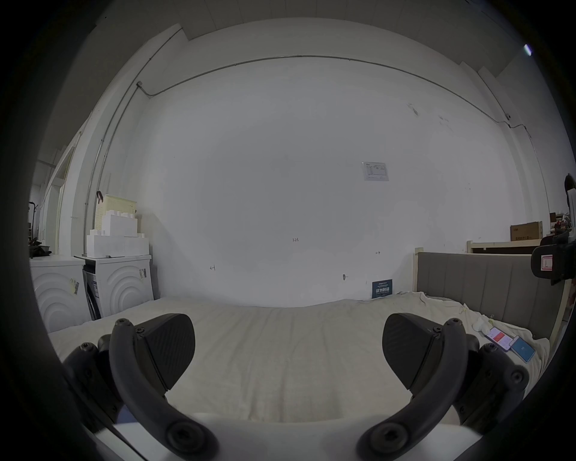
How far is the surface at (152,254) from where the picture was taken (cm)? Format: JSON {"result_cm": 123.9}
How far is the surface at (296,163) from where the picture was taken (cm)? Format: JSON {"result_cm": 121.8}
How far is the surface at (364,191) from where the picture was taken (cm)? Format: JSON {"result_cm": 117.4}
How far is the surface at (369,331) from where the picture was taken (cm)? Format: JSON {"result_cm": 61.8}
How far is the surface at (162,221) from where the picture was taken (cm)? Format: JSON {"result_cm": 125.5}
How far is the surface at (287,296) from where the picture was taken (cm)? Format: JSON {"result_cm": 114.1}
